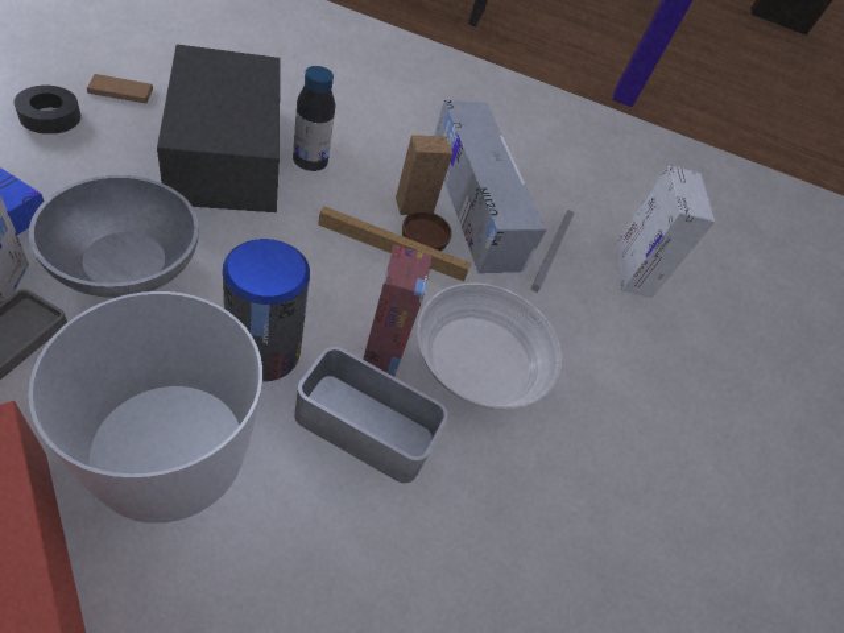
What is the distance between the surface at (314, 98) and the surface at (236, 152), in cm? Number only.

11.0

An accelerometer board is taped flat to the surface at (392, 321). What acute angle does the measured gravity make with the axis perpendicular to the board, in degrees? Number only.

90

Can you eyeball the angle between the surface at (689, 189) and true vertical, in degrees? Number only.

90

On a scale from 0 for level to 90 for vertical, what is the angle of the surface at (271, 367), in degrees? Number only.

90

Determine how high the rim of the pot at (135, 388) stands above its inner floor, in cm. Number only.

11.2

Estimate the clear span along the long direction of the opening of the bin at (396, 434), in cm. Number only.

11.4

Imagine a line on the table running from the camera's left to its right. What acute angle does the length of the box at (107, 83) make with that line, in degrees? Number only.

1

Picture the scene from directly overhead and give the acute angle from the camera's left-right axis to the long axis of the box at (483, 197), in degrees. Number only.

76

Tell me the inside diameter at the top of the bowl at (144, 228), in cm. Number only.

13.0

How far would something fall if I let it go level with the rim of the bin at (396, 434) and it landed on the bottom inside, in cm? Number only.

4.4

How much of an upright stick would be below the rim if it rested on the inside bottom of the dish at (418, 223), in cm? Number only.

1.0

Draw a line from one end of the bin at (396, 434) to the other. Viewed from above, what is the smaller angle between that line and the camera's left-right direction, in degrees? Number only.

26

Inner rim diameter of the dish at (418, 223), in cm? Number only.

5.3

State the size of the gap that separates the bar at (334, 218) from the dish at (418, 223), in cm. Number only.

0.5

